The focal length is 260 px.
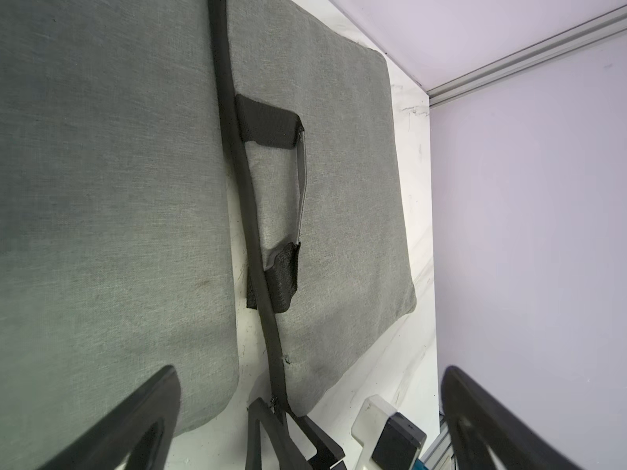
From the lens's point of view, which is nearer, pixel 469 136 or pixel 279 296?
pixel 279 296

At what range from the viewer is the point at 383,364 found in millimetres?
428

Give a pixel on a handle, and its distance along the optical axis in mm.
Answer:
[299,196], 262 mm

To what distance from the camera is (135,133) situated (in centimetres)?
16.4

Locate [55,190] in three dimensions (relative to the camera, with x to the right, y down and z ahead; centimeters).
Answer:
(-13.3, -2.1, 13.7)

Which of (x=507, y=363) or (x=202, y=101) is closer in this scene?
(x=202, y=101)

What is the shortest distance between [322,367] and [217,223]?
0.588 ft

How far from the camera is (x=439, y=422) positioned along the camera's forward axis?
56.4cm

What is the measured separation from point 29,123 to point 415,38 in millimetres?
576

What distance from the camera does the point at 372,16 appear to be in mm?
440

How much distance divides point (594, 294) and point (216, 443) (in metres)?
0.652

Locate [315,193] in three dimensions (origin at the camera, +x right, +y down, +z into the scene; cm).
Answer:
(0.2, -4.1, 27.8)

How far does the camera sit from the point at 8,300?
0.124 m

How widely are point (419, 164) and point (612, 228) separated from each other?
34.7 cm

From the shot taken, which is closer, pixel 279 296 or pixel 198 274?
pixel 198 274

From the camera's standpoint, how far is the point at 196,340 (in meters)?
0.189

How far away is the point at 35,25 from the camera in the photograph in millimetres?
134

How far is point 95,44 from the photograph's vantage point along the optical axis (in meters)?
0.151
